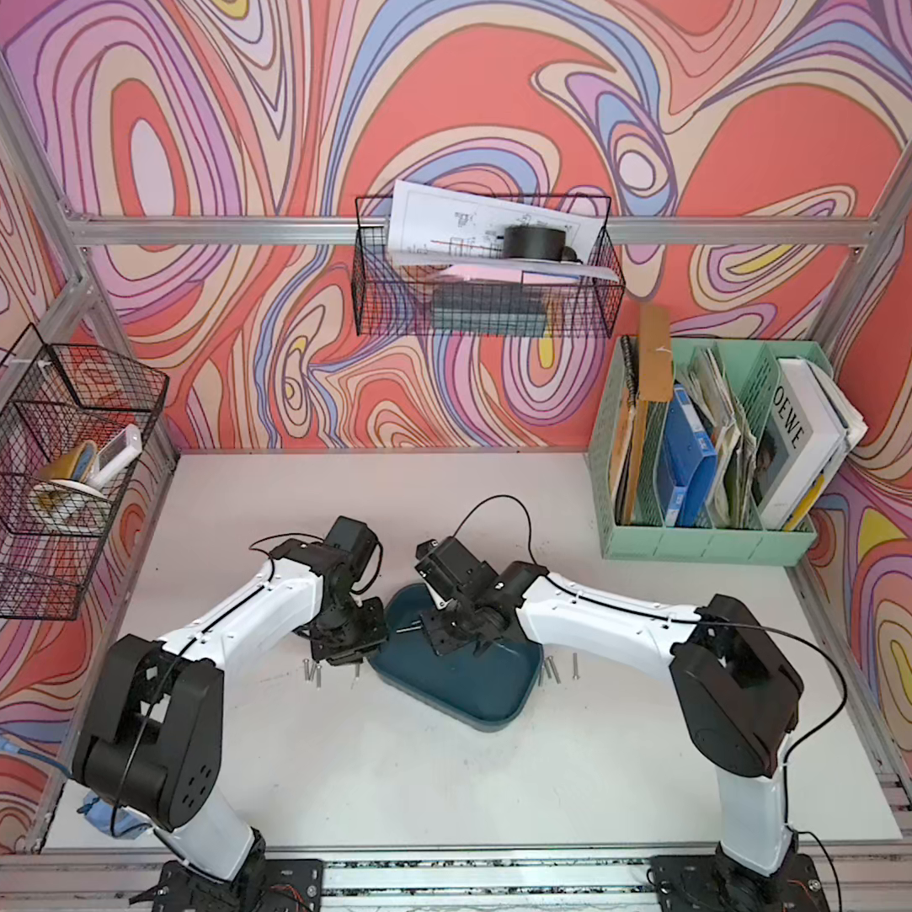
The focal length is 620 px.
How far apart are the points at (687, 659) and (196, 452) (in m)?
1.053
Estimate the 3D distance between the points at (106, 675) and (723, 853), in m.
0.636
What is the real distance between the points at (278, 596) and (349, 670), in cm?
38.8
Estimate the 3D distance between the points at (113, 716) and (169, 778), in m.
0.064
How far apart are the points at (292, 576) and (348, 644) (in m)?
0.200
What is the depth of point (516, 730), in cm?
88.1
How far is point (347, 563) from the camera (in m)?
0.719
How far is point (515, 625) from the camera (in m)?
0.650
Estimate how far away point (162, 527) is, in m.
1.121
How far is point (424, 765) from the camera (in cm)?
84.8
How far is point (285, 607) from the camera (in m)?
0.583
